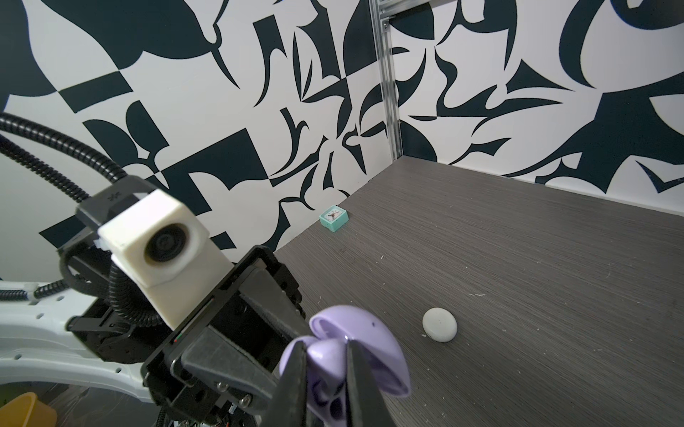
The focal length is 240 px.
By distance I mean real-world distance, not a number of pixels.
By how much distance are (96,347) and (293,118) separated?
0.567 metres

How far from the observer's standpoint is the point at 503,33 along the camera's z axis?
19.77 inches

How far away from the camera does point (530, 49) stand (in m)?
0.481

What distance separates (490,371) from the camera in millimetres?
326

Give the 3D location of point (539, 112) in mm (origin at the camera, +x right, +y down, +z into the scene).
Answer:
(465, -211, 521)

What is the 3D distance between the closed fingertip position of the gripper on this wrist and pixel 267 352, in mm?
98

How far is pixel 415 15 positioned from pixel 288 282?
28.87 inches

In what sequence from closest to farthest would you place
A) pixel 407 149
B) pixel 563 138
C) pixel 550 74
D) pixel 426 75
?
pixel 550 74 → pixel 563 138 → pixel 426 75 → pixel 407 149

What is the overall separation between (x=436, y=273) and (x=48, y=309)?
1.797 ft

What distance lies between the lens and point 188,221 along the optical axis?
0.383 ft

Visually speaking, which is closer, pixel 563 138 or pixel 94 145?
pixel 94 145

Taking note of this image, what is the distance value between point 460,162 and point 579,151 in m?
0.258

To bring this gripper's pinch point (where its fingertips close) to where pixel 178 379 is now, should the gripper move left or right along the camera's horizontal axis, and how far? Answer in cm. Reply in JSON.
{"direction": "left", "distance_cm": 8.0}

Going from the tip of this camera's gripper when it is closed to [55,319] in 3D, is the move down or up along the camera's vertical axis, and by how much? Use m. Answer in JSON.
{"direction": "down", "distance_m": 0.048}

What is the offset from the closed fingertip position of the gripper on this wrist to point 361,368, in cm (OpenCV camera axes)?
(1.2, -0.5, -1.8)

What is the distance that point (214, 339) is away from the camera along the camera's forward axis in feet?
0.433

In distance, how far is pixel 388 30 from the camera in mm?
695

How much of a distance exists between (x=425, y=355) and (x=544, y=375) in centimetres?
14.1

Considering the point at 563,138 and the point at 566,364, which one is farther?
the point at 563,138

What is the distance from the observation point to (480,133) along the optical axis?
0.638m

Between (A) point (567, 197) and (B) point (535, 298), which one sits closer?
(B) point (535, 298)

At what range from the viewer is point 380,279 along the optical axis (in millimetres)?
490

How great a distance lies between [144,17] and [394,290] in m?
0.651

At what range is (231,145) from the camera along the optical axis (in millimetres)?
577

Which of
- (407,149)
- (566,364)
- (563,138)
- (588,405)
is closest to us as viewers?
(588,405)

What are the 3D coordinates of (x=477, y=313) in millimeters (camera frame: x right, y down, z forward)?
(244, 148, 386)

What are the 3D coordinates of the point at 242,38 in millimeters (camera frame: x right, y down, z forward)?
(-183, -362, 520)
